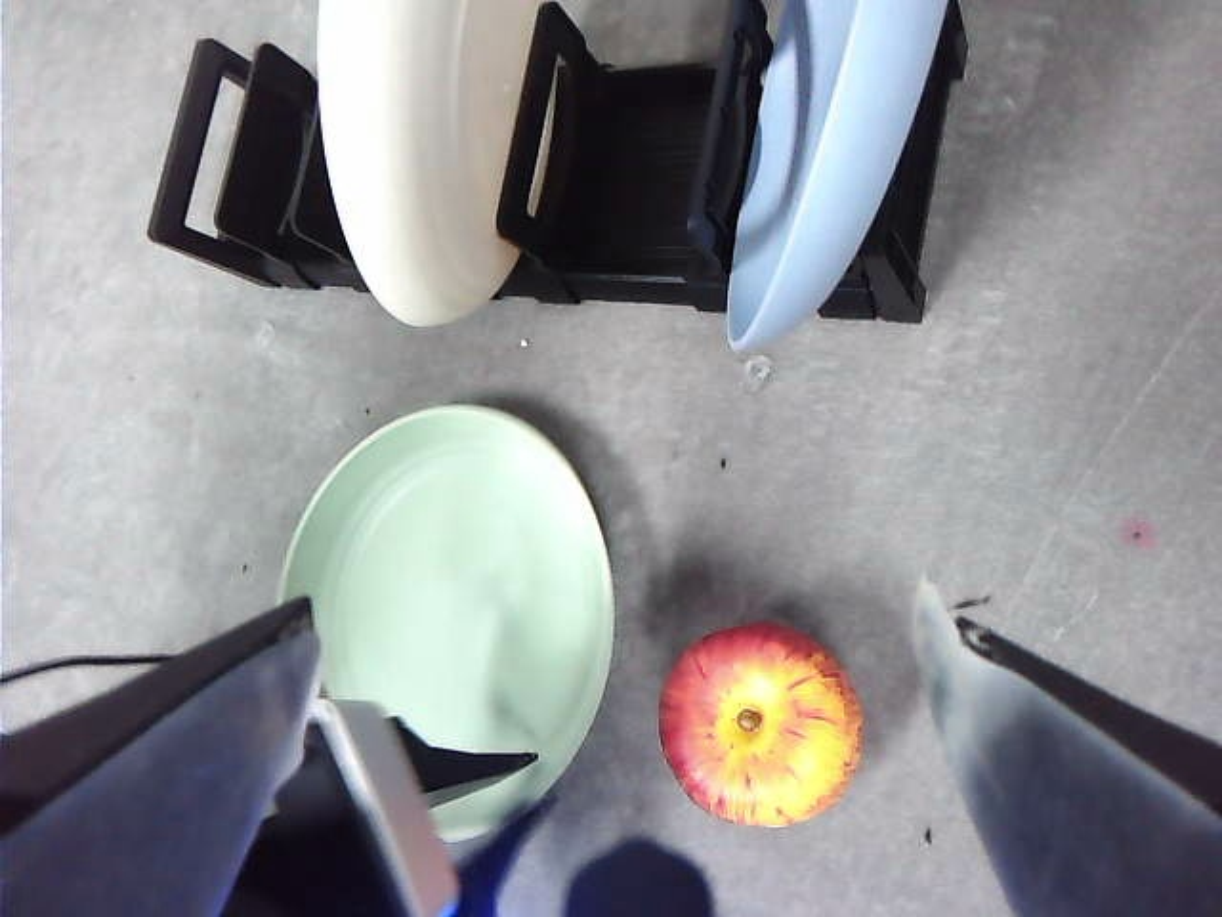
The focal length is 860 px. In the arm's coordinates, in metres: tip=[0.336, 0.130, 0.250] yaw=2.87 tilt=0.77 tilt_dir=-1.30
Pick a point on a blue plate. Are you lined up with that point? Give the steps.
Blue plate: at (831, 153)
Going straight down, the gripper lands at: (887, 669)
Error right in the picture ≈ 0.023 m (measured parallel to the ground, though from here the point appears left of the landing spot)
Error up in the picture ≈ 0.116 m
Picture right, in the arm's axes = (cos(yaw), sin(yaw)) = (cos(2.87), sin(2.87)) = (-0.963, 0.268)
Picture up, in the arm's axes = (-sin(yaw), cos(yaw)) = (-0.268, -0.963)
Move = error right × picture right + error up × picture up = 0.023 × (-0.963, 0.268) + 0.116 × (-0.268, -0.963) = (-0.053, -0.106) m
Goal = tip + move = (0.336, 0.130) + (-0.053, -0.106) = (0.283, 0.024) m
Distance to move = √((-0.053)² + (-0.106)²) = 0.119 m
Lined up (within 0.02 m)? 0.119 ≥ 0.02, so no
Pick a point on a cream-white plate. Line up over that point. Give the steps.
Cream-white plate: at (411, 144)
Going straight down, the gripper lands at: (887, 669)
Error right in the picture ≈ -0.109 m
Error up in the picture ≈ 0.157 m
Picture right, in the arm's axes = (cos(yaw), sin(yaw)) = (cos(2.87), sin(2.87)) = (-0.963, 0.268)
Picture up, in the arm's axes = (-sin(yaw), cos(yaw)) = (-0.268, -0.963)
Move = error right × picture right + error up × picture up = -0.109 × (-0.963, 0.268) + 0.157 × (-0.268, -0.963) = (0.063, -0.180) m
Goal = tip + move = (0.336, 0.130) + (0.063, -0.180) = (0.399, -0.050) m
Distance to move = √(0.063² + (-0.180)²) = 0.191 m
Lined up before the move (within 0.02 m)? 0.191 ≥ 0.02, so no
